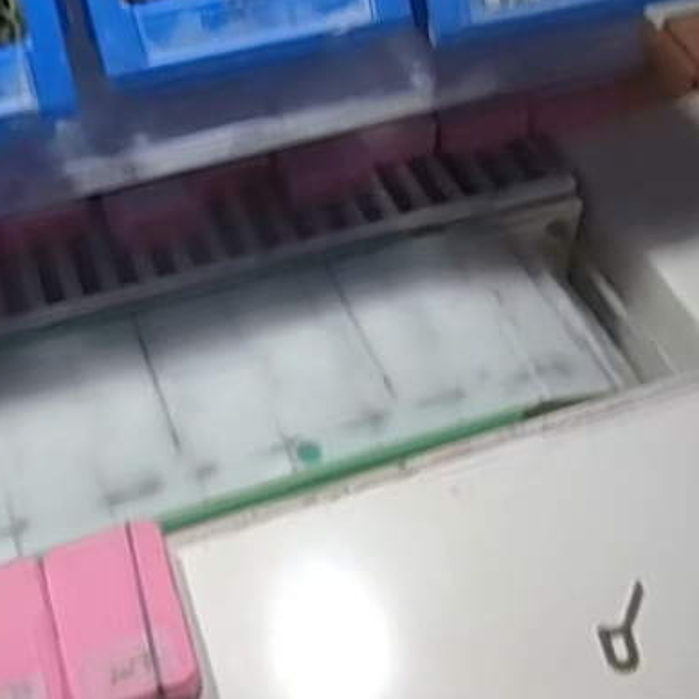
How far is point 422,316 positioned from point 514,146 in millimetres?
144

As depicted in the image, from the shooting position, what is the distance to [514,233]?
0.541 meters

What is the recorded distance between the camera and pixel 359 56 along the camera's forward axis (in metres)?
0.452

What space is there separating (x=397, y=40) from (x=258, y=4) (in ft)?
0.237

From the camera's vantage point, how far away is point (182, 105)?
433mm

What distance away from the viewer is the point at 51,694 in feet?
1.190

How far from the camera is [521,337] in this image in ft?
1.600

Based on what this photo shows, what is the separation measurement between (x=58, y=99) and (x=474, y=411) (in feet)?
0.693

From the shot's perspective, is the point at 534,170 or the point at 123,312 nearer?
the point at 123,312

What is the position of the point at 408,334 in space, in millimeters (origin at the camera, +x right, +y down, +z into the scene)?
(27, -7, 485)

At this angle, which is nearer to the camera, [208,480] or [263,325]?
[208,480]

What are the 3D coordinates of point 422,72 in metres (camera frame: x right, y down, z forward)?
(0.031, -0.117, 0.448)

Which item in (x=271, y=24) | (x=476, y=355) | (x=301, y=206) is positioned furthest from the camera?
(x=301, y=206)

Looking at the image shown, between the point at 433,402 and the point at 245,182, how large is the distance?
16.6 cm

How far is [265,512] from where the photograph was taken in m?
0.432

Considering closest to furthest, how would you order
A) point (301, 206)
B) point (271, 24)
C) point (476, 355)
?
1. point (271, 24)
2. point (476, 355)
3. point (301, 206)

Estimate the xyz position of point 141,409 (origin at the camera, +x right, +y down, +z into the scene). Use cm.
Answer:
(-9.1, 2.6, 45.8)

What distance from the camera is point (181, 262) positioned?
52.7 centimetres

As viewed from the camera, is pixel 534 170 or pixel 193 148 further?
pixel 534 170

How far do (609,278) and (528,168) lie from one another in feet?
0.248

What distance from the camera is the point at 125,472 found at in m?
0.435

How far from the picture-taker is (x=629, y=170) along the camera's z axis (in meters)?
0.587

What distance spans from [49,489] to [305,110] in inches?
7.42
